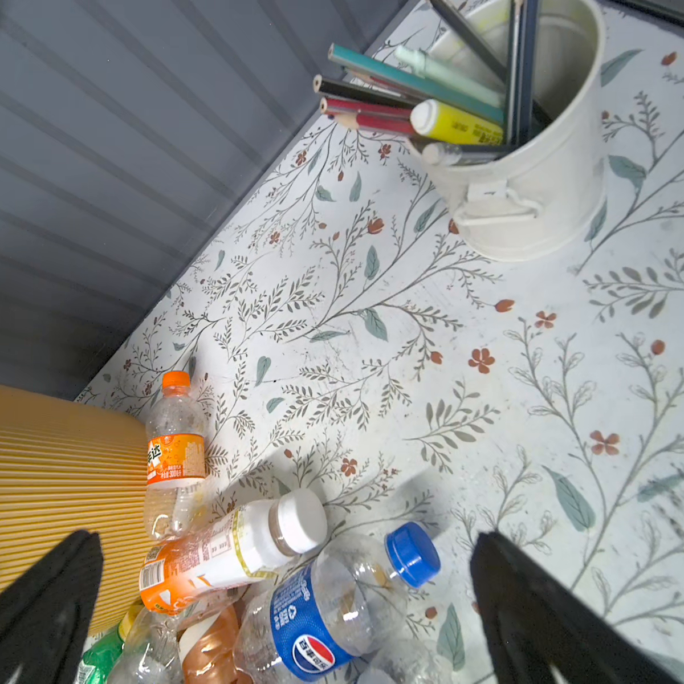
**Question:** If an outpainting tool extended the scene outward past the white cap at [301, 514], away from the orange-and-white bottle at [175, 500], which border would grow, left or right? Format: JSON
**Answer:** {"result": "right"}

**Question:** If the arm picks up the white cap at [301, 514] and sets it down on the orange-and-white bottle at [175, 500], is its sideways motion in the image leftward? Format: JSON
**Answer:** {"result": "yes"}

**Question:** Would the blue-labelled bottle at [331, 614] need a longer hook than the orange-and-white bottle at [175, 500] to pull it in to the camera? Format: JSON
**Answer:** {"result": "no"}

